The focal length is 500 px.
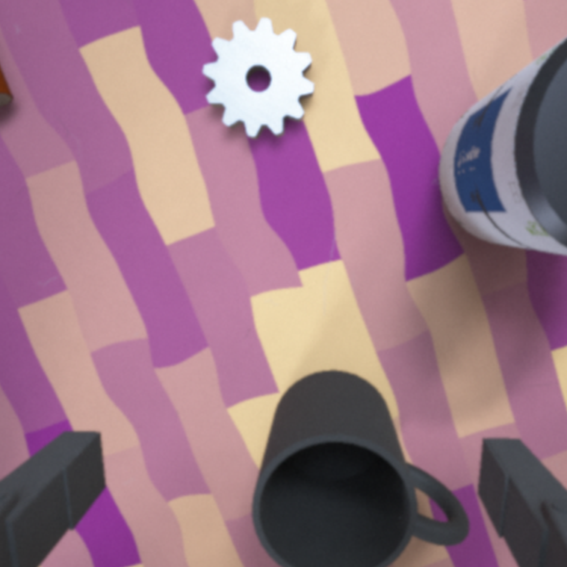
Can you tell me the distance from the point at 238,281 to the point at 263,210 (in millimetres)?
40

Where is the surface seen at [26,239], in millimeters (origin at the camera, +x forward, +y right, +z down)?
(274, -133, -22)

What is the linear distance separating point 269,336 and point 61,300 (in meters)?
0.113

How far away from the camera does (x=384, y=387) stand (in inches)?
10.59

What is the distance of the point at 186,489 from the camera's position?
0.287 meters

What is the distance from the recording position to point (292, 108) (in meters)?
0.244

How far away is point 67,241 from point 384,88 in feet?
0.591

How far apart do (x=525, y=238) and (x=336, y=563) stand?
15.5 cm

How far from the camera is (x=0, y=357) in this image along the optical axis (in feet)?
0.934

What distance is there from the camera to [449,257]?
256mm

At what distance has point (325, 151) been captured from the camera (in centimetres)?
25.5

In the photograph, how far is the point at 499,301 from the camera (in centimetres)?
25.7

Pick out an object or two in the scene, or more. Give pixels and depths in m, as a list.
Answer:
- gear [250, 61]: 0.242 m
- mug [342, 484]: 0.268 m

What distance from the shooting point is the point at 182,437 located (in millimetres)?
283

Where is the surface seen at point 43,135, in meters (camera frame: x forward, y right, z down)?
(0.266, -0.119, -0.074)
